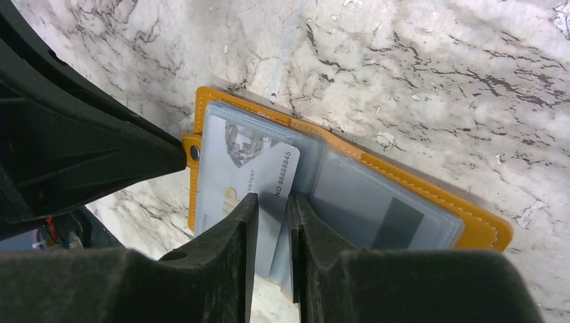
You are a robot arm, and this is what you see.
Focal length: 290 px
Would the gripper still be short of the credit card near [248, 161] after advancing 1.2 inches in the direction it points?
No.
Does the mustard-orange wallet near [367, 193] appear on the right-hand side relative to the gripper?
Yes.
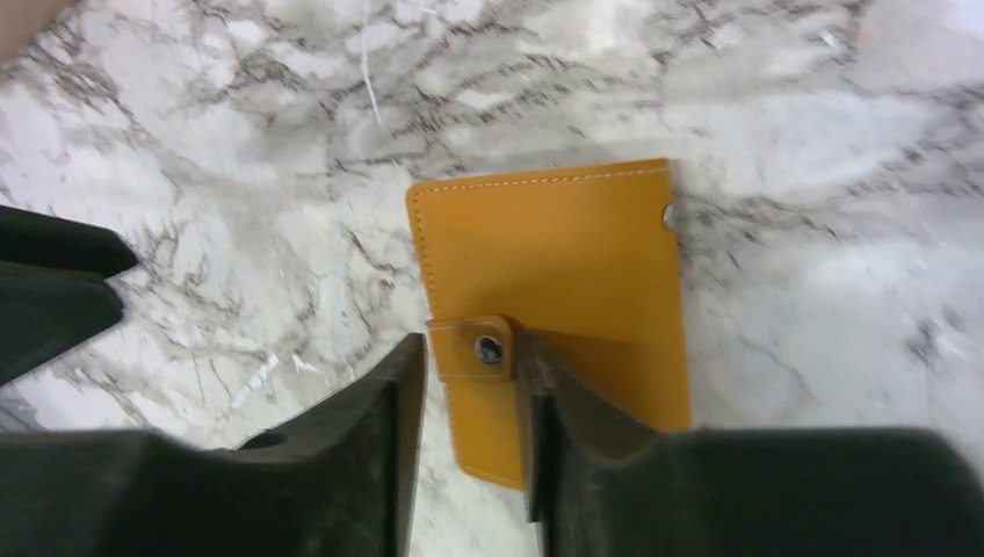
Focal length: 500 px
Does the wallet near [544, 244] appear on the right-hand side relative to the gripper?
Yes.
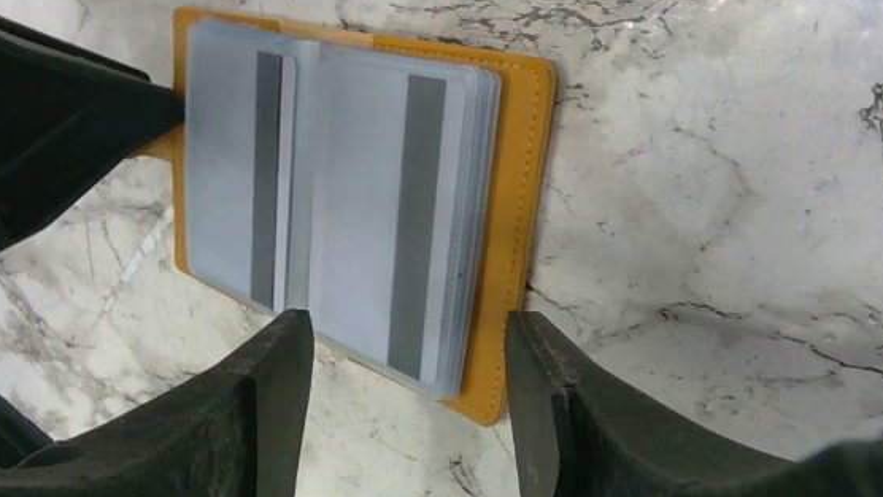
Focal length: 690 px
Does the orange cover near [528, 72] appear on the right-hand side relative to the gripper?
Yes.
